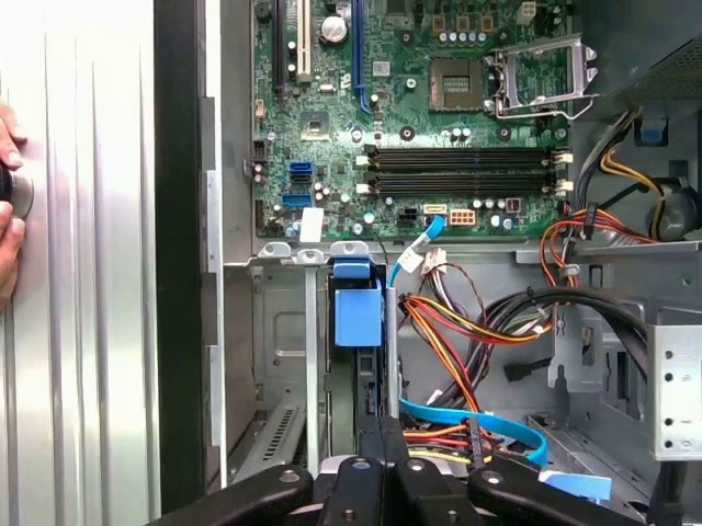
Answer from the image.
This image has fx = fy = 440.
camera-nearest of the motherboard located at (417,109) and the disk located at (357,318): the disk
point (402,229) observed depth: 34 cm
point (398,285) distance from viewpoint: 35 cm
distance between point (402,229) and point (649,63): 18 cm
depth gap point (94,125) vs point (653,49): 11 cm
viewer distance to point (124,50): 36 cm
